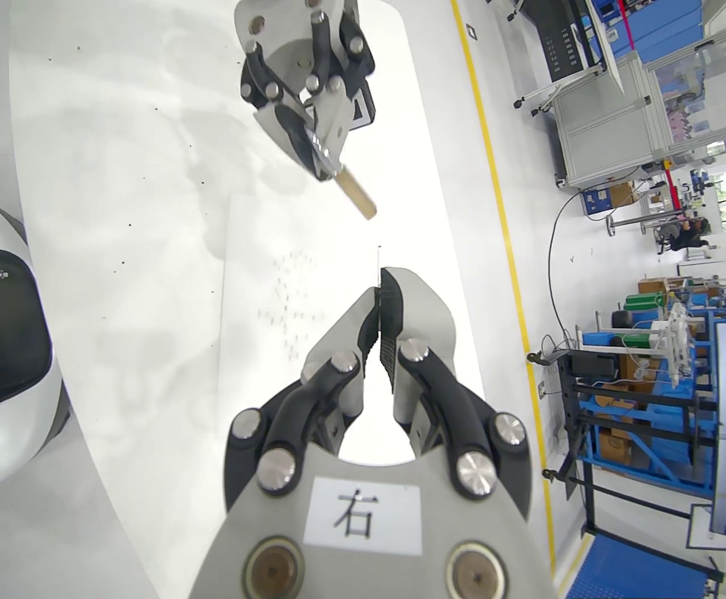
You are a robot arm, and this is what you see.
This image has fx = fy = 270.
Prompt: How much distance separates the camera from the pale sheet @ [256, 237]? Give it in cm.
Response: about 34.2 centimeters

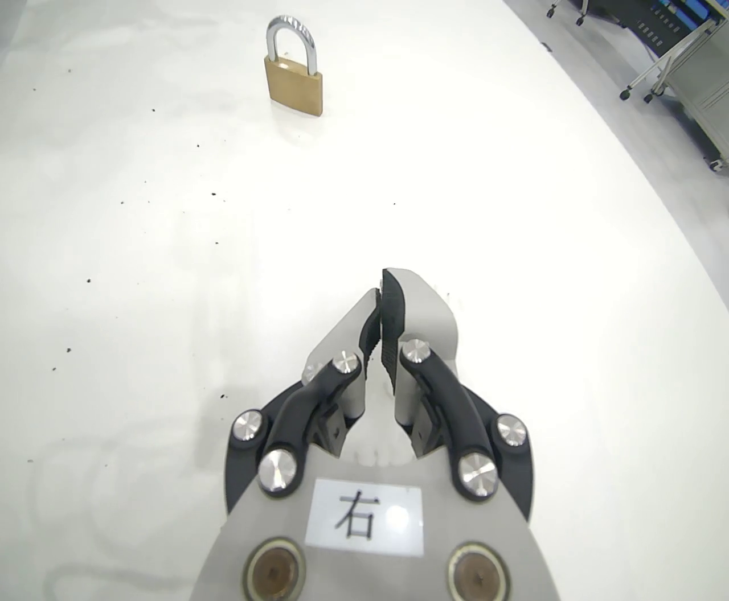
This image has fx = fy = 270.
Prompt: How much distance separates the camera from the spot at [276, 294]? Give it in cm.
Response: about 16.7 centimeters

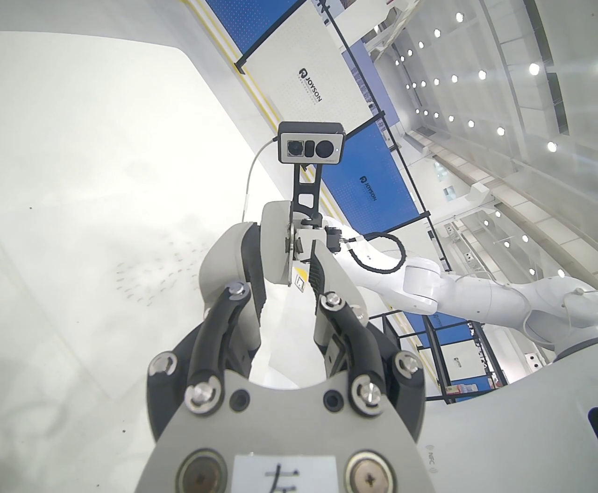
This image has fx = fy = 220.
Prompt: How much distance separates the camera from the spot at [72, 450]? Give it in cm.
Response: about 16.5 centimeters

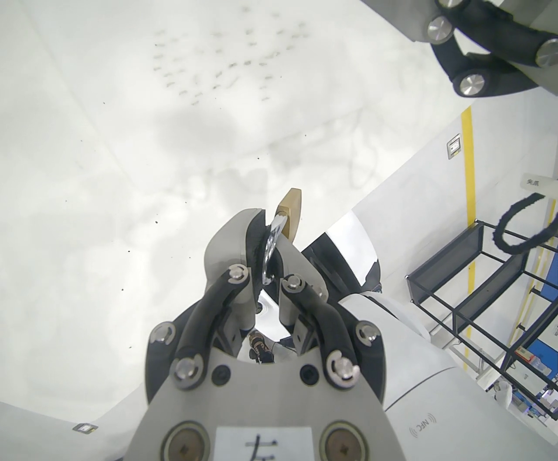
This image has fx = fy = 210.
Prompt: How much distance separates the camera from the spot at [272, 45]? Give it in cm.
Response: about 19.0 centimeters

